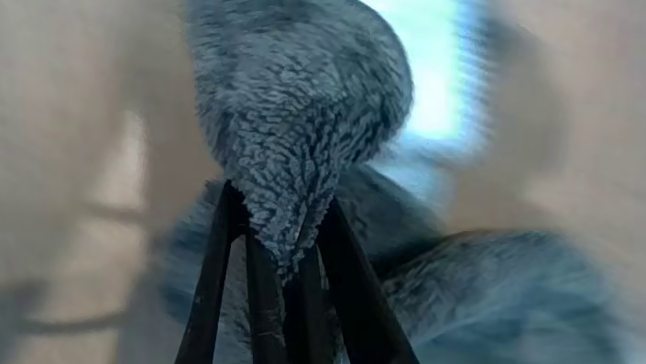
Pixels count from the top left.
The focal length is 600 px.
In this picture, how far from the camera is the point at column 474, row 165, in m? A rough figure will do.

About 0.21 m from the camera.

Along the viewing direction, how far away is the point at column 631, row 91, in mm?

212 mm, roughly.

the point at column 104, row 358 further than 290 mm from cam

No

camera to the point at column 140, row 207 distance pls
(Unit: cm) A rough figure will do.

Close to 22 cm.

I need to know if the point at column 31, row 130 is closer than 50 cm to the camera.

Yes

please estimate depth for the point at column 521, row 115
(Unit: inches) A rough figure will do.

I'd say 8 in.

